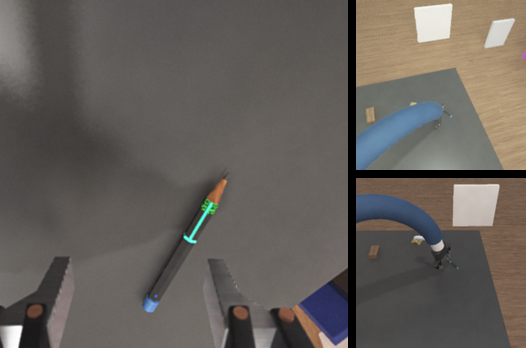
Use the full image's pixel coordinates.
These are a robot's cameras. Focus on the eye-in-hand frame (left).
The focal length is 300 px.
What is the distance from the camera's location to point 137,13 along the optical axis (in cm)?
10.2

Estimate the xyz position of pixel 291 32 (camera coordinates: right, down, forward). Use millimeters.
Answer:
(49, -60, 133)

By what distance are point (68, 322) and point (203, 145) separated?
12.0 cm

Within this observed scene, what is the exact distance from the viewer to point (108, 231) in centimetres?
14.3

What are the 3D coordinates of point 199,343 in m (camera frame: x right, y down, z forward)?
(0.019, 0.132, 0.238)

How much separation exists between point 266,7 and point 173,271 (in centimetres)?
13.2

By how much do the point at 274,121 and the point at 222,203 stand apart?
5.0 centimetres

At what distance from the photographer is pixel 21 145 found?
0.10 m

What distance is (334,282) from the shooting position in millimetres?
1431

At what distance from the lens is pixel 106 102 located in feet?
0.37

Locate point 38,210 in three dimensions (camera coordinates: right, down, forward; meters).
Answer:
(-0.056, 0.015, 0.121)

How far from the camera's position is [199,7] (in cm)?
11.1

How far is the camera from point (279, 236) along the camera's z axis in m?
0.21

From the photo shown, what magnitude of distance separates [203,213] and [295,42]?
0.291 feet

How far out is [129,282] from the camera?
16.7 cm

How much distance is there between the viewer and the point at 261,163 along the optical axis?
0.17 m
